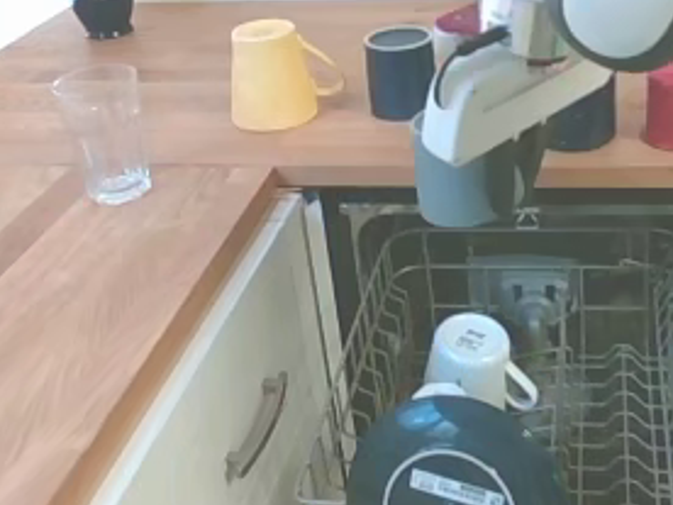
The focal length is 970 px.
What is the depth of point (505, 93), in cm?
73.9
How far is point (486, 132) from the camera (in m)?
0.739
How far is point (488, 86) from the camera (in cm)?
71.3
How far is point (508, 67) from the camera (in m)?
0.720
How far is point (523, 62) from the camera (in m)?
0.731
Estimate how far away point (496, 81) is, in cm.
71.7
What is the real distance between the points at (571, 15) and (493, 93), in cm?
16.0
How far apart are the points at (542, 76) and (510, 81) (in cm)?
4.1
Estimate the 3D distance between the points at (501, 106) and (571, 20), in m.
0.169
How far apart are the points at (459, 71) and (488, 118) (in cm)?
5.1
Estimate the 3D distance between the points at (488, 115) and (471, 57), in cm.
5.1
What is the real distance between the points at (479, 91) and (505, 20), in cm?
5.6
